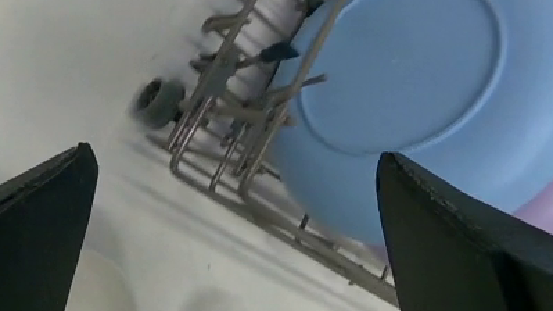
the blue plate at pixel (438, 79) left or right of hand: Right
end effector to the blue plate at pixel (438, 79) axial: 0.096 metres
